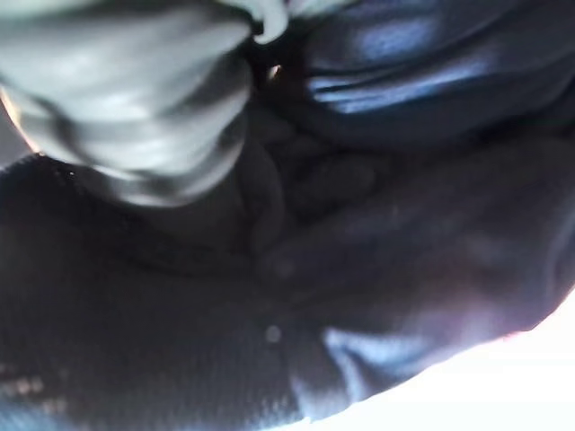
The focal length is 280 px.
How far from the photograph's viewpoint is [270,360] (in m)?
0.072

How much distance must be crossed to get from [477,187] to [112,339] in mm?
99

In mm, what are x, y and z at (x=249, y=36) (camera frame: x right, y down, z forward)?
(-5, -42, 62)

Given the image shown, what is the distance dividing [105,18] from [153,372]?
6.6 centimetres

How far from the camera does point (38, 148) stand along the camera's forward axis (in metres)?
0.060

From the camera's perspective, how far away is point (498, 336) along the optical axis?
7.1 cm

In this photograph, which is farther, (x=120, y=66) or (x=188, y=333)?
(x=188, y=333)

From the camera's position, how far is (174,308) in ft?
0.235

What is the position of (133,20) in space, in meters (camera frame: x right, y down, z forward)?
(-0.022, -0.032, 0.044)

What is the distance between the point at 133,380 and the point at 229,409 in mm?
25

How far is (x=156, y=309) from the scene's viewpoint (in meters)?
0.070

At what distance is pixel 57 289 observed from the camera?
0.064 meters

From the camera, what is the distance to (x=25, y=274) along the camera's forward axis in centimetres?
6.2

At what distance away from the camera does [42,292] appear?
6.2cm

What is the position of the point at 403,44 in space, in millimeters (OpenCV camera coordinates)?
(29, -41, 63)

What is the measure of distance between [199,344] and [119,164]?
1.79 inches

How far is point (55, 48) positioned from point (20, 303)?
5.0 cm

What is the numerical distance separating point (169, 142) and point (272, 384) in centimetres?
6.6

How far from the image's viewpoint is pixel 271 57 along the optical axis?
71mm
